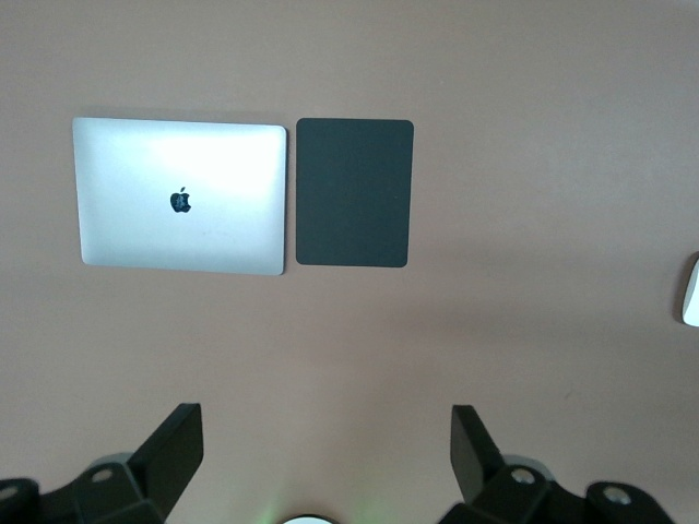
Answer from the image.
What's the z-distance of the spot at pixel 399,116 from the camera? Approx. 586 millimeters
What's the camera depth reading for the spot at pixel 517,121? Approx. 584 millimeters
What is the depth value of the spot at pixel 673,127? Approx. 581 millimeters
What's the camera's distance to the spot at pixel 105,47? Approx. 578 millimeters
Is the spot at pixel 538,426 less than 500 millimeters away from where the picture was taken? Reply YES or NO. NO
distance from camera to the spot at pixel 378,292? Approx. 634 millimeters
